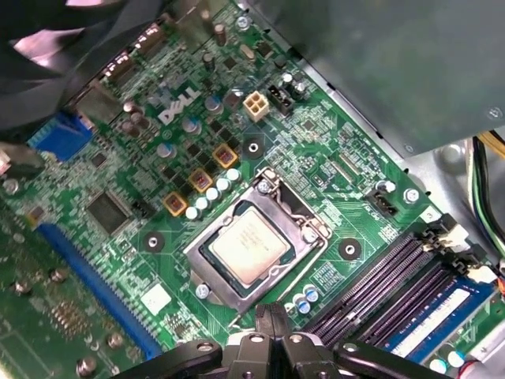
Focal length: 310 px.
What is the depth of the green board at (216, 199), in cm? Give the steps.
Physical size ~ 15.7 cm
Endpoints: (120, 296), (324, 92)
Size in pixels = sqrt((324 - 120)**2 + (296 - 92)**2) = 288 px
Distance = focal length * physical size / size in pixels = 310 * 15.7 / 288 = 16.9 cm
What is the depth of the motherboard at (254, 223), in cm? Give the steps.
Physical size ~ 16.1 cm
Endpoints: (131, 336), (359, 127)
Size in pixels = sqrt((359 - 131)**2 + (336 - 127)**2) = 309 px
Distance = focal length * physical size / size in pixels = 310 * 16.1 / 309 = 16.2 cm
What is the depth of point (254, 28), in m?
0.174
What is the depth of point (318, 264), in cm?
16.5
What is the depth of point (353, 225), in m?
0.166
